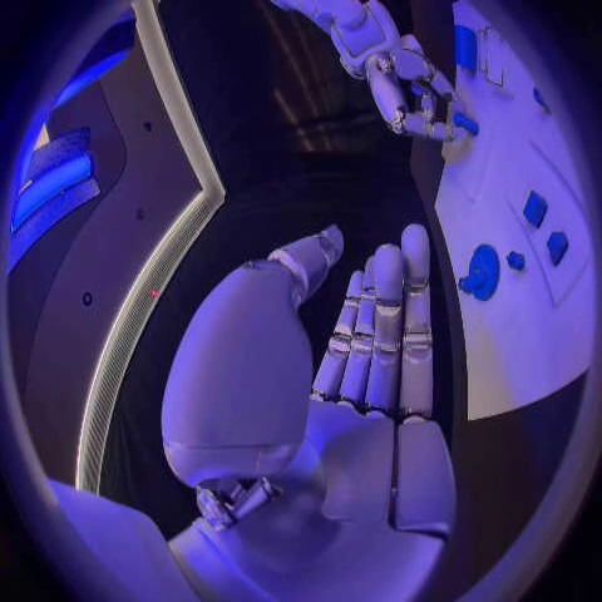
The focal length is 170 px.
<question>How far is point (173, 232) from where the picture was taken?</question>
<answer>1035 millimeters</answer>
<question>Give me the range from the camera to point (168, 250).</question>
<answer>1004 millimeters</answer>
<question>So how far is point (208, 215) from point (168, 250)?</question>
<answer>444 millimeters</answer>
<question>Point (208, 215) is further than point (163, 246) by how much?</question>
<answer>306 millimeters</answer>
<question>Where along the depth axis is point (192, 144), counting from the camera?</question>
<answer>1095 millimeters</answer>
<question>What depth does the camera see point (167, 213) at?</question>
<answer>1000 millimeters</answer>
